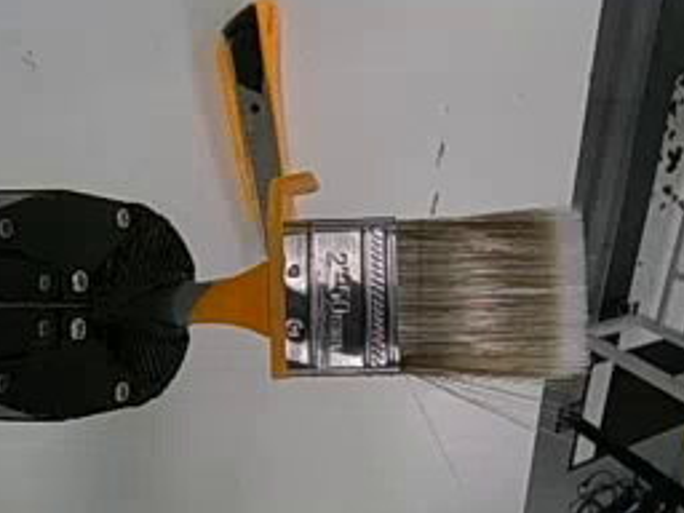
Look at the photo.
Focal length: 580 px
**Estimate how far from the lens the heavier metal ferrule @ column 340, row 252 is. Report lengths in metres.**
0.18

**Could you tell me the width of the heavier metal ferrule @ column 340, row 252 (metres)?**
0.03

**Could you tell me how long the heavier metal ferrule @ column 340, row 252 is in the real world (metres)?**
0.05

